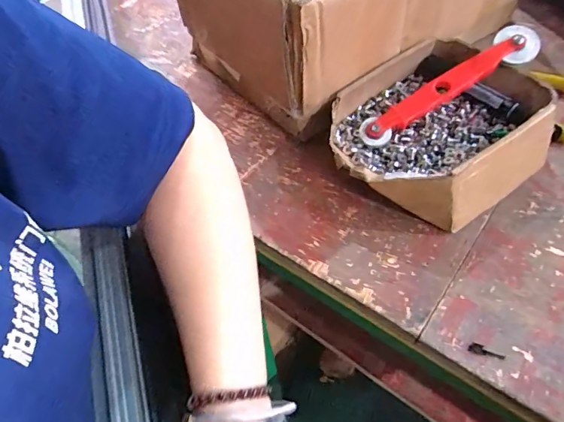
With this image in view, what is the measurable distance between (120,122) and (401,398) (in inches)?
17.35

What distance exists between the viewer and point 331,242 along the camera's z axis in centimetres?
40.7

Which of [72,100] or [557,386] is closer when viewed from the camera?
[72,100]

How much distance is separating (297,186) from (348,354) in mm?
223

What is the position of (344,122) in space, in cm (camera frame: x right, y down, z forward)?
(6.8, -9.8, 47.9)

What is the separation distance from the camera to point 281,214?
1.412 ft

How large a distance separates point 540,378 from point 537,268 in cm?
9.5

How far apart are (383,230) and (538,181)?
16.8 cm

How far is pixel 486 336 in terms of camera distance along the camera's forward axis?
343mm

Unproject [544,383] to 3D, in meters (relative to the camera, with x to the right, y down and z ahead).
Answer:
(0.192, 0.127, 0.320)

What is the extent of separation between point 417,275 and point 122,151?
26.4 cm

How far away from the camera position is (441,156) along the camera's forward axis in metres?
0.431

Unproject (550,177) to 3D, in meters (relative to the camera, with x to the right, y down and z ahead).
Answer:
(0.268, -0.033, 0.436)

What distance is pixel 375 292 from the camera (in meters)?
0.374

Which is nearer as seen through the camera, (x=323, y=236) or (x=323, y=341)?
(x=323, y=236)

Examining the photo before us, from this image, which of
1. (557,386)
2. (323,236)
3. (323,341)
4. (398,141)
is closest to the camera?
(557,386)

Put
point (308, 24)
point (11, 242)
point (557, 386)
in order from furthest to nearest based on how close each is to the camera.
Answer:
point (308, 24) → point (557, 386) → point (11, 242)

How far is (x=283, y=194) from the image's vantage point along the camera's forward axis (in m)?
0.446

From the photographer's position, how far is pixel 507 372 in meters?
0.327

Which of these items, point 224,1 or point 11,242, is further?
point 224,1

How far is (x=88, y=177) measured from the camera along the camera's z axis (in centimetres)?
23.5

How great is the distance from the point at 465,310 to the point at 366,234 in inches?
4.16

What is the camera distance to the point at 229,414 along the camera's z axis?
22.8cm
